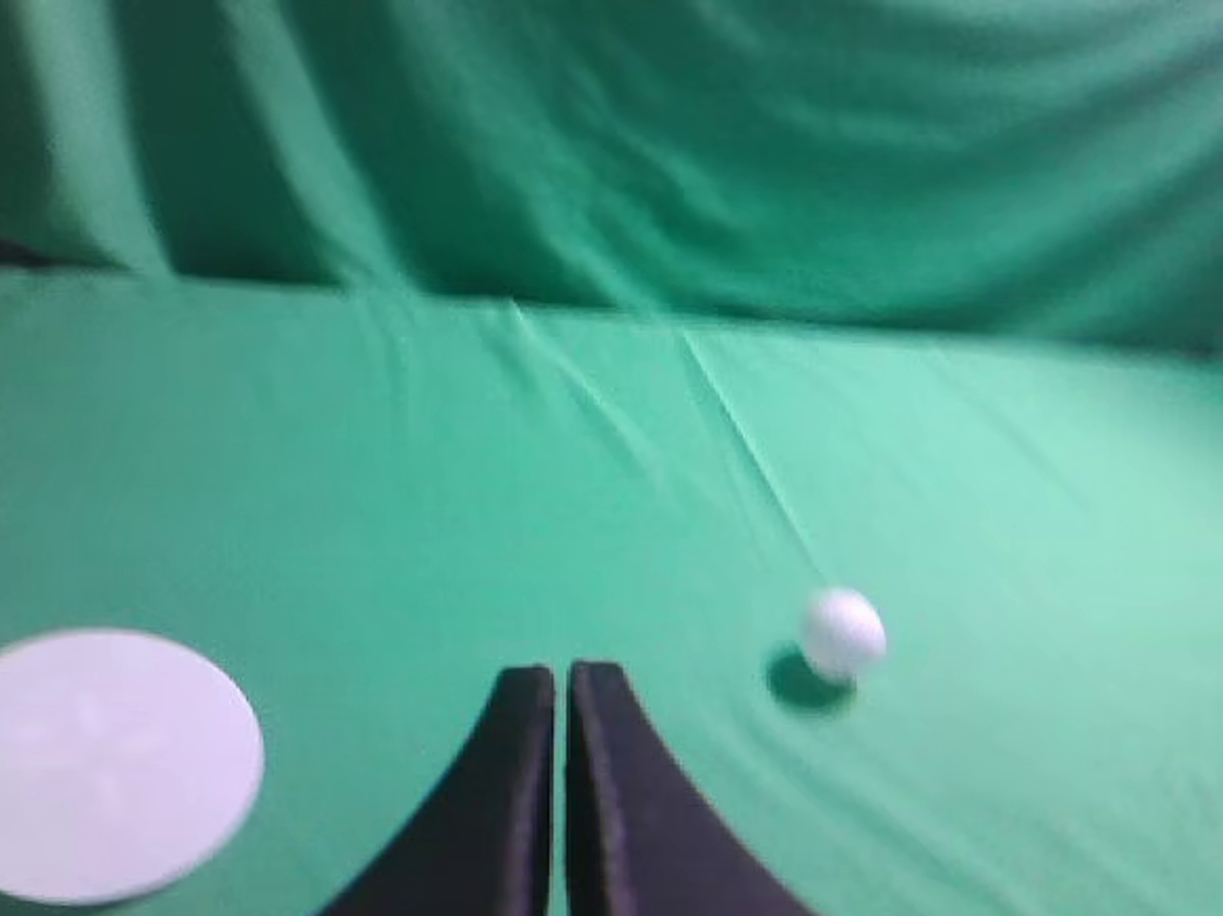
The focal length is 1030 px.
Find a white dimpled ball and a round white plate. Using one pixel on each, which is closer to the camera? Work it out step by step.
White dimpled ball: pixel (840, 626), depth ≈ 48.8 cm
Round white plate: pixel (89, 763), depth ≈ 38.3 cm
Depths: 38.3 < 48.8
Closer: round white plate
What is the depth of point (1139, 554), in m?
0.65
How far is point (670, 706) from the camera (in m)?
0.47
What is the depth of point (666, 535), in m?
0.58
